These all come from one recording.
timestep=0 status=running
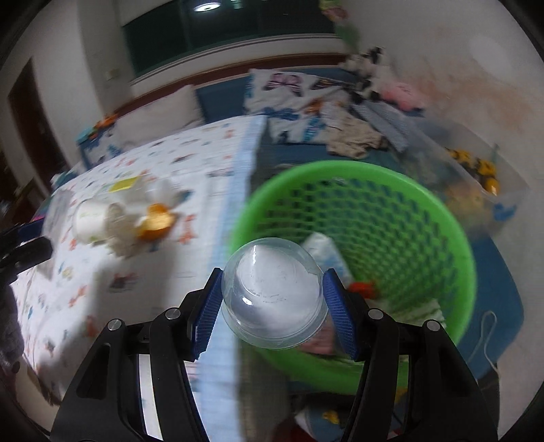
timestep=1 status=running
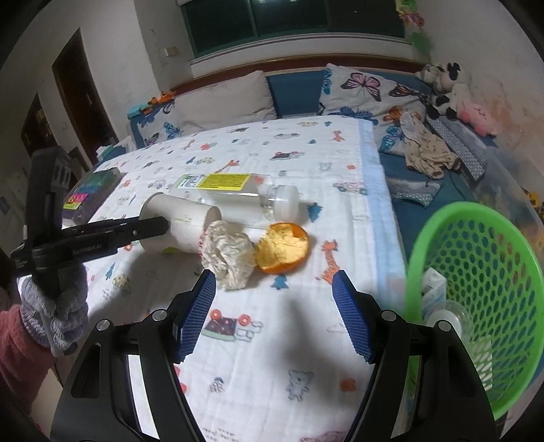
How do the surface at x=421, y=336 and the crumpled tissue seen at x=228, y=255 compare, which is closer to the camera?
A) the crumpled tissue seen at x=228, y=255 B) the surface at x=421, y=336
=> B)
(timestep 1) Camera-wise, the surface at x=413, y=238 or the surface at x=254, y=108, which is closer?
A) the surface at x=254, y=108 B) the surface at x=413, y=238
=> B)
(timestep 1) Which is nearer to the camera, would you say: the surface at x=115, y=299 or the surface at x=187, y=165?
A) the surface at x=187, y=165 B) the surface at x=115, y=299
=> B)
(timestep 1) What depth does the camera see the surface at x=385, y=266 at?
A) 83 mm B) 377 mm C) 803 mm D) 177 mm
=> D)
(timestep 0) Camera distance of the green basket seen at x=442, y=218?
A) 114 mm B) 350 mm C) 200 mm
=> C)
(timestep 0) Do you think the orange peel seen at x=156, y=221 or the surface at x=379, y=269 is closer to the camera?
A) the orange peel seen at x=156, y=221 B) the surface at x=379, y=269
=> A)
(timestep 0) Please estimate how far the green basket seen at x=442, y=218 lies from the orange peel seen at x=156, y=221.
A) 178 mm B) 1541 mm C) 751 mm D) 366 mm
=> D)
